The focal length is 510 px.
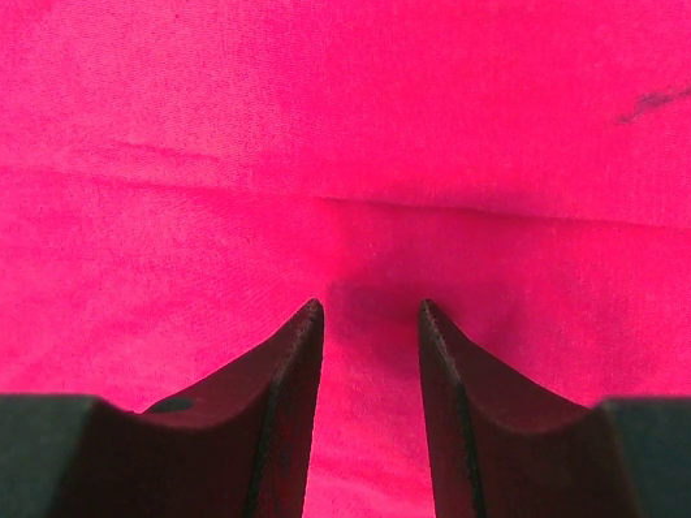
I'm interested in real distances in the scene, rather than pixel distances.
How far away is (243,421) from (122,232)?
0.141 metres

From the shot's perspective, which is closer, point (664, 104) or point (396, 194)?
point (664, 104)

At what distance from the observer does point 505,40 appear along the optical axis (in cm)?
12.2

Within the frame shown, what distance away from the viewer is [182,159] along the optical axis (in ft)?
0.546

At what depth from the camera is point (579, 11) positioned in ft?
0.373

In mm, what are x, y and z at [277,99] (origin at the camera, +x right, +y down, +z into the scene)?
(-19, -46, 148)

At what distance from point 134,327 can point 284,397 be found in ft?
0.438

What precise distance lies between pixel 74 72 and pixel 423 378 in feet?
0.486

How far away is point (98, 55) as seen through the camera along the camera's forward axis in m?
0.165

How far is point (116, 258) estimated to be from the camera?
0.191 m

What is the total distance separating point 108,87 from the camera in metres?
0.168

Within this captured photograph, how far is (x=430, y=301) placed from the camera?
0.151 meters

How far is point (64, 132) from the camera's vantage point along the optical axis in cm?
18.0

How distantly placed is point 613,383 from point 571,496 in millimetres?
116

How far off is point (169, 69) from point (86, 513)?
14.8 cm

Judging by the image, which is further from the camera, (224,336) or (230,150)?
(224,336)

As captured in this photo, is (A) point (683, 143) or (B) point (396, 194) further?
(B) point (396, 194)

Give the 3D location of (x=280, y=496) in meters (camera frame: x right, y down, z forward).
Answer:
(-0.010, 0.038, 0.083)

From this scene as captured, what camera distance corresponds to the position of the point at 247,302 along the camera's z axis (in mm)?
176

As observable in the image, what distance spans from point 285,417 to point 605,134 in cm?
9.9

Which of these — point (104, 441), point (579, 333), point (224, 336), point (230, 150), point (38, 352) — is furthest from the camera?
point (38, 352)

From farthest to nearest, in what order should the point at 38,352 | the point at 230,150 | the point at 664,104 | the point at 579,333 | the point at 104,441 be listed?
1. the point at 38,352
2. the point at 230,150
3. the point at 579,333
4. the point at 664,104
5. the point at 104,441

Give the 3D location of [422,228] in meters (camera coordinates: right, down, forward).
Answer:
(0.022, -0.009, 0.145)
